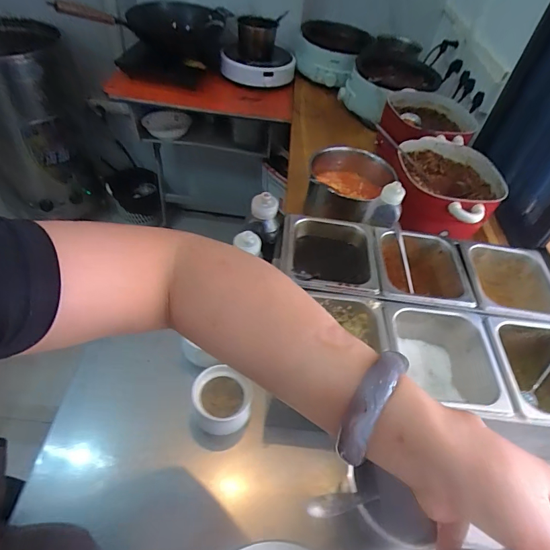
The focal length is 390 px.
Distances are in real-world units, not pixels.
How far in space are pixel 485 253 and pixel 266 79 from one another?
37.57 inches

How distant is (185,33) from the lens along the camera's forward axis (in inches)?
49.45

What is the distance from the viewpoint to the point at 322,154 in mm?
936

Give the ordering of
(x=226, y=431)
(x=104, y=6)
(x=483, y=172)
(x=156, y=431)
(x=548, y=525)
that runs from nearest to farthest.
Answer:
1. (x=548, y=525)
2. (x=226, y=431)
3. (x=156, y=431)
4. (x=483, y=172)
5. (x=104, y=6)

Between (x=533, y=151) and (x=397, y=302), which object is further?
(x=533, y=151)

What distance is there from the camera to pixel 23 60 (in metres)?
1.33

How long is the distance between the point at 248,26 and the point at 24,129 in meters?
0.93

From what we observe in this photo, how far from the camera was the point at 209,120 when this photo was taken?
1.54 metres

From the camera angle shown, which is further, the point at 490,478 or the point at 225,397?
the point at 225,397

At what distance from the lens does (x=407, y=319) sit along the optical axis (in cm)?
64.0

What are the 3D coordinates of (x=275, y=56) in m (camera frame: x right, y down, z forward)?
(0.003, -0.743, 1.354)

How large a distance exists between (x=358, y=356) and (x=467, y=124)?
3.861 ft

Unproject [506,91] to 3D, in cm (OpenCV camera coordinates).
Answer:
(63.4, -50.3, 108.8)

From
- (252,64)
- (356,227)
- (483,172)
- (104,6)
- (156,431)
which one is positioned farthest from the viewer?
(104,6)

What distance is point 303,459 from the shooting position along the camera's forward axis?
56.7cm

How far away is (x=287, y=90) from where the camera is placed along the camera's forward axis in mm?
1349

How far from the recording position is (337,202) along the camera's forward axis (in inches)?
37.44

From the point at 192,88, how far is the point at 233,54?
20.1 centimetres

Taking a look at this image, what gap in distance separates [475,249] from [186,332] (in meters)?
0.68

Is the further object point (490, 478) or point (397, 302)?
point (397, 302)

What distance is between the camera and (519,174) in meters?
1.01

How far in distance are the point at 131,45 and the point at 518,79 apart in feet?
3.99

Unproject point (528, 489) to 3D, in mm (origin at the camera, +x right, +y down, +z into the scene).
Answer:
(127, 108, 195)
